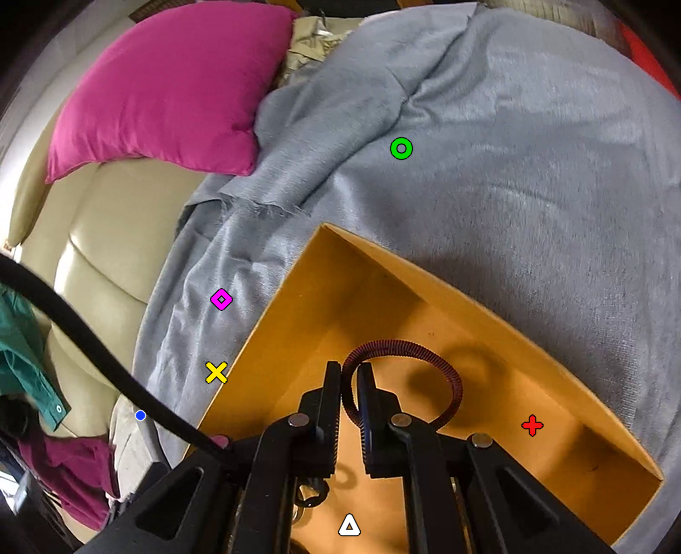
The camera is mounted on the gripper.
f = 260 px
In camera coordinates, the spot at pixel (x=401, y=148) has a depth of 21.8 centimetres.
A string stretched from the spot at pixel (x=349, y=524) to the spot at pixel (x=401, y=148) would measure 31.1 centimetres.
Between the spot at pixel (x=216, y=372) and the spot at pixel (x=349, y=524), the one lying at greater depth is the spot at pixel (x=216, y=372).
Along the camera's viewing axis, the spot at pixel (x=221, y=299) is 27.5 centimetres out.
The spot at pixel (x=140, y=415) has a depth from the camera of 30.6 centimetres.
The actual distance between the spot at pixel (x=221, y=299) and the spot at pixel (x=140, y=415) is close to 28.4 centimetres.
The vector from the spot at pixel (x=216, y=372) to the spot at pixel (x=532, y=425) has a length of 25.8 centimetres.
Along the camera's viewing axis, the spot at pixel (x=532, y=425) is 9.6 centimetres out.
